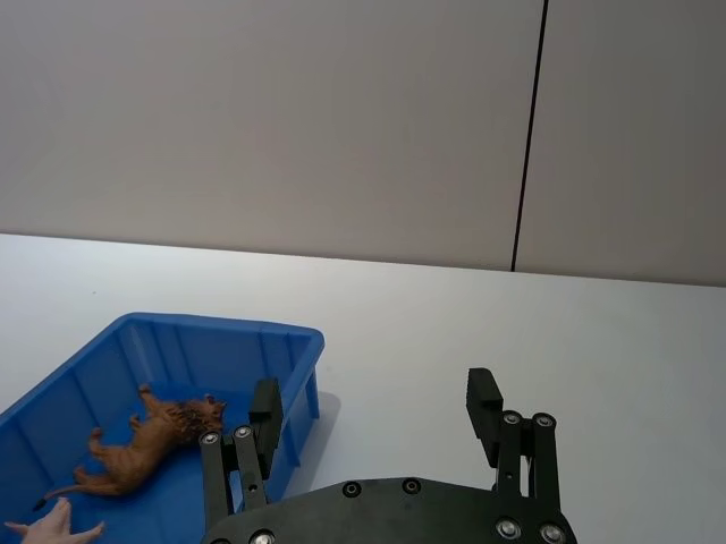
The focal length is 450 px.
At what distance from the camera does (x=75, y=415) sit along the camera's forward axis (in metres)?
0.32

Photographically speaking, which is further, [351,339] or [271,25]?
[271,25]

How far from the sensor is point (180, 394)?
38.6cm

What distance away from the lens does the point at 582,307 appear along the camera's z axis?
1.537ft

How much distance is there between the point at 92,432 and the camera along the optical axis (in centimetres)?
32.2

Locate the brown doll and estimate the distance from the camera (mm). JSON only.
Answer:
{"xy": [154, 441], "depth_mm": 312}

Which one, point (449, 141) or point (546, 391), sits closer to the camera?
point (546, 391)

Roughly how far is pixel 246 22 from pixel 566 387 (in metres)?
0.49

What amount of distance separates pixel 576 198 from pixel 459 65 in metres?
0.19

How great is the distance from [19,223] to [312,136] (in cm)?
51.0

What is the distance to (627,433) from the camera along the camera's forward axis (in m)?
0.34

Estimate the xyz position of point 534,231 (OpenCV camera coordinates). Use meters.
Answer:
(0.201, -0.047, 0.519)

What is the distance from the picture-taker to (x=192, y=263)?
59.2cm

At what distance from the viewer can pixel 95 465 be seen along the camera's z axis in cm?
32.4

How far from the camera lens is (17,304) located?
529mm

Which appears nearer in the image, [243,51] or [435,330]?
[435,330]

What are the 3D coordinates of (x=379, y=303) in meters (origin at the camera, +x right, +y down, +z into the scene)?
(0.020, 0.034, 0.497)

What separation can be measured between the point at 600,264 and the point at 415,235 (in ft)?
0.71
